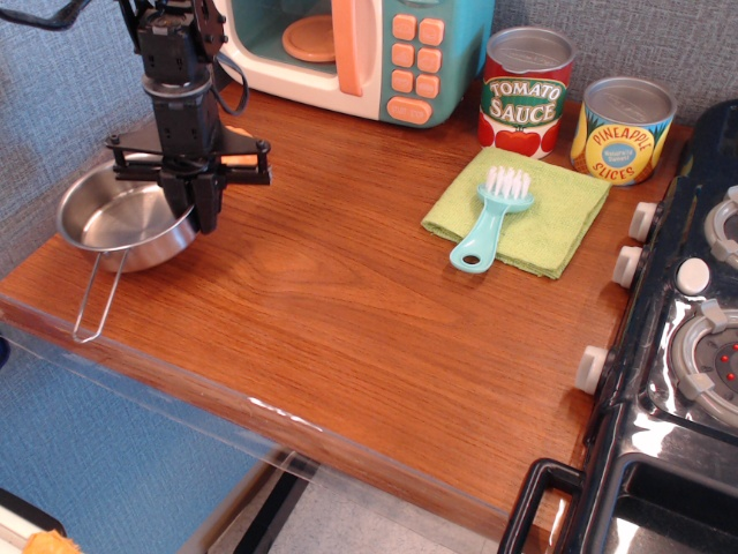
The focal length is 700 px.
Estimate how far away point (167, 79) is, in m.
0.399
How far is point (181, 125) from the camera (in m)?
0.420
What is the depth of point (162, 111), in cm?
41.3
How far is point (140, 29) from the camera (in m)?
0.381
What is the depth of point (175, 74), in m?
0.397
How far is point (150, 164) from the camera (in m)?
0.453
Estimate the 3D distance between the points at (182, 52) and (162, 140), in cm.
6.2
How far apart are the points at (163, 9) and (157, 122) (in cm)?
6.4
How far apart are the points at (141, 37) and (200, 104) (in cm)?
4.8
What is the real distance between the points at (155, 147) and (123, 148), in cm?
1.9
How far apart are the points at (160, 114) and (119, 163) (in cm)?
5.6
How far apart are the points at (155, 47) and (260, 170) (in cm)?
9.8
